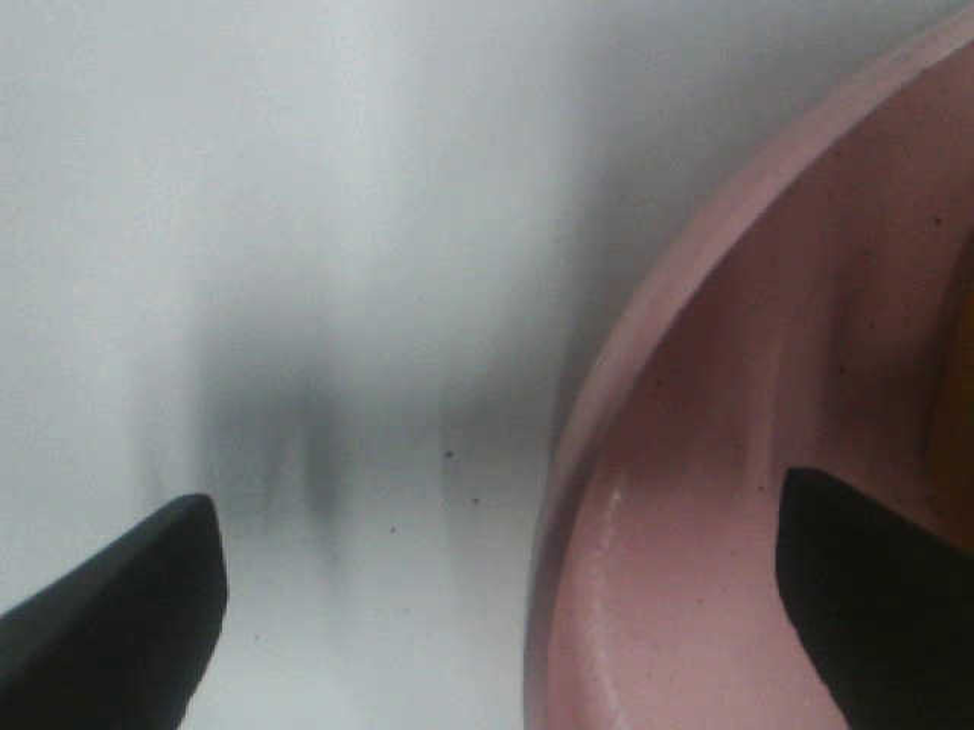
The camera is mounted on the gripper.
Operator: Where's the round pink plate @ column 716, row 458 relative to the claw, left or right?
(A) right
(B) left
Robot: A
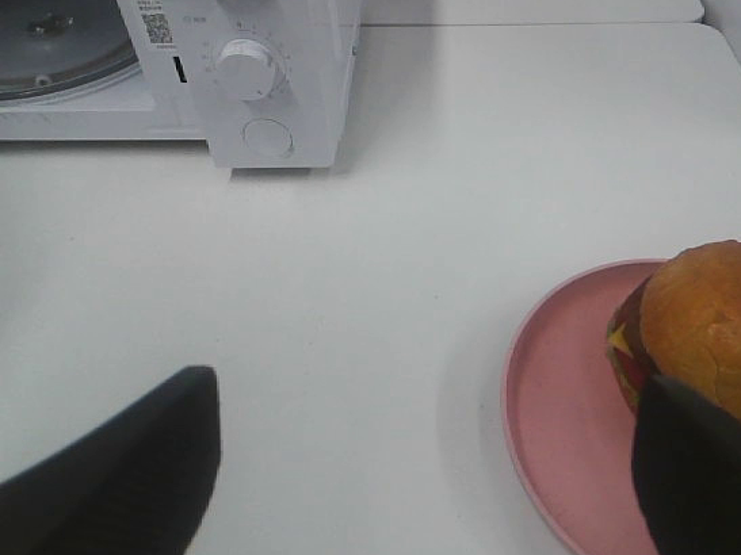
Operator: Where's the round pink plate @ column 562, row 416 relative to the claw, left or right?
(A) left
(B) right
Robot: B
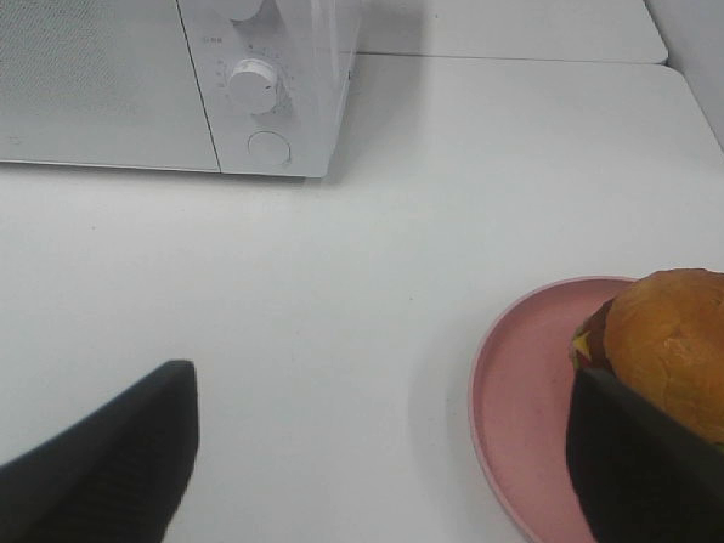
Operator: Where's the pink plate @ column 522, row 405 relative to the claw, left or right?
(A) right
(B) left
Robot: A
